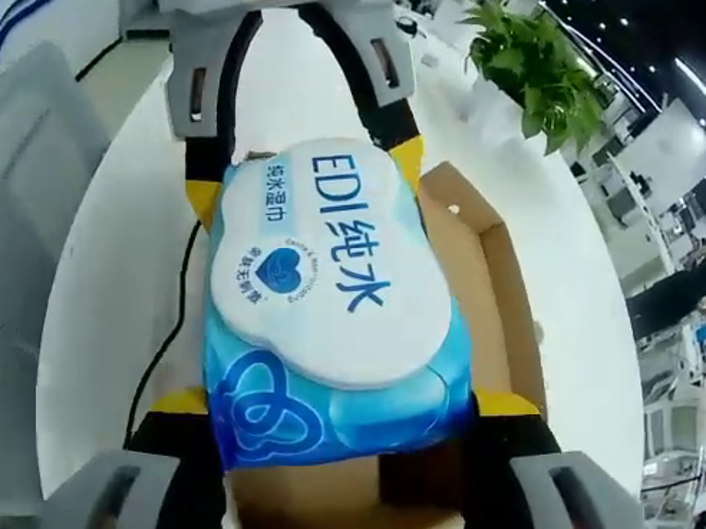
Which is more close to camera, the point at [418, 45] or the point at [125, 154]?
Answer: The point at [125, 154], by the look of it.
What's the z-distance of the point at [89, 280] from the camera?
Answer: Approximately 0.197 metres.
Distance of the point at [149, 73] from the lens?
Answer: The depth is 1.318 metres.
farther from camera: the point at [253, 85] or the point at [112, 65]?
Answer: It would be the point at [112, 65].
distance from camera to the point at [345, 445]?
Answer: 0.074 metres or so.
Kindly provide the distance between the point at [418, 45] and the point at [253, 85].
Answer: ~0.712 metres
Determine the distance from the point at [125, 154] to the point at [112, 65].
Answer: approx 2.101 metres
